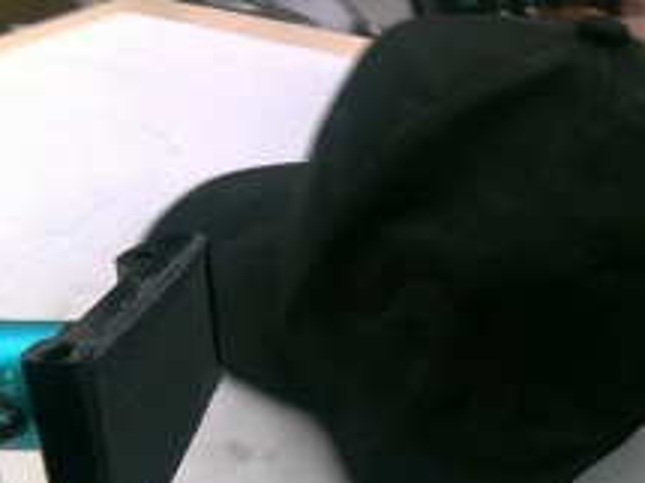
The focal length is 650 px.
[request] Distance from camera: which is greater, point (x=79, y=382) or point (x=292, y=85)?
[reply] point (x=292, y=85)
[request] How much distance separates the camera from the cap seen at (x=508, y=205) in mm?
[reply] about 172 mm
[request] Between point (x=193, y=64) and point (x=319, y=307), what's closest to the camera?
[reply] point (x=319, y=307)
